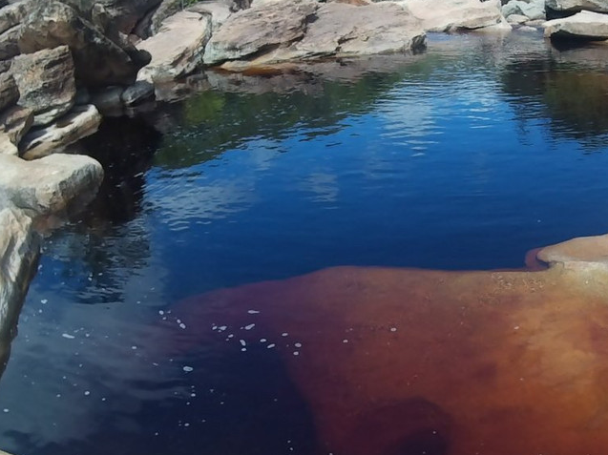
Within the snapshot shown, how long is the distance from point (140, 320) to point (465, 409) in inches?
218

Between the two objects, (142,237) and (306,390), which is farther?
(142,237)

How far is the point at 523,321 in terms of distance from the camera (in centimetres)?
1097

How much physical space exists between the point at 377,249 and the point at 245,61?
22594 millimetres

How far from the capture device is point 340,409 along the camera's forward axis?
971 centimetres

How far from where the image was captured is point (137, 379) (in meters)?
10.9

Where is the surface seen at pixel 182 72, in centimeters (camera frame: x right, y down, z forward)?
(-513, -663, 3325)

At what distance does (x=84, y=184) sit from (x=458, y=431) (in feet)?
40.4

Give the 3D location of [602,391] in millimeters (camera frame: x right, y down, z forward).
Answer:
(3678, 2028, 9355)

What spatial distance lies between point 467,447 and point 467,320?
2.80 meters

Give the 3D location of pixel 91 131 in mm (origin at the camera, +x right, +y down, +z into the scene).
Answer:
(-6511, -2990, 24447)

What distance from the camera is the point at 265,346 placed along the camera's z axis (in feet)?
37.0

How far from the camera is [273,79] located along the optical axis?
3176cm

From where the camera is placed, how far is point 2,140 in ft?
69.8

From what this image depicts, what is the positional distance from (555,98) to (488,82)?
11.8ft

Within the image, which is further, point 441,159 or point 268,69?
point 268,69

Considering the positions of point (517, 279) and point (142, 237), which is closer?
point (517, 279)

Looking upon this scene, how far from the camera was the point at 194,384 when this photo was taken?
34.9 ft

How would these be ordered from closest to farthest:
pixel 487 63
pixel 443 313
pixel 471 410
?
1. pixel 471 410
2. pixel 443 313
3. pixel 487 63

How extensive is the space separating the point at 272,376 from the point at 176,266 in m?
4.35

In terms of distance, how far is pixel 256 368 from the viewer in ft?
35.5

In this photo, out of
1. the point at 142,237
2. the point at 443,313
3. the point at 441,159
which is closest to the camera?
the point at 443,313

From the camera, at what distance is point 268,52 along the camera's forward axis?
35364mm
